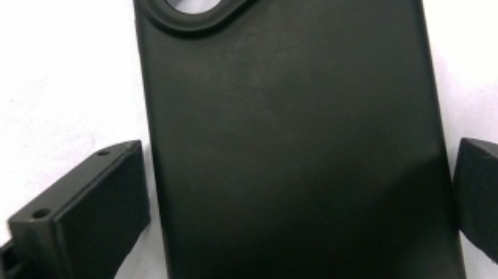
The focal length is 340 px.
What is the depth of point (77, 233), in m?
0.060
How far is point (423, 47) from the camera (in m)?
0.094
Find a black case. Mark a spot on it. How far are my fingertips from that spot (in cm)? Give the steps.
Where the fingertips would meet: pixel (299, 152), depth ≈ 11.4 cm
Black case: pixel (300, 156), depth ≈ 9.2 cm
Forward = object depth - fingertip depth = 9.2 - 11.4 = -2.2 cm
Right of the fingertips ≈ -0.1 cm
Down from the fingertips ≈ 0.0 cm
Straight-line distance = √(forward² + right² + down²) = √((-2.2)² + (-0.1)² + 0.0²) = 2.2 cm
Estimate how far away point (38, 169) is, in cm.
9.9
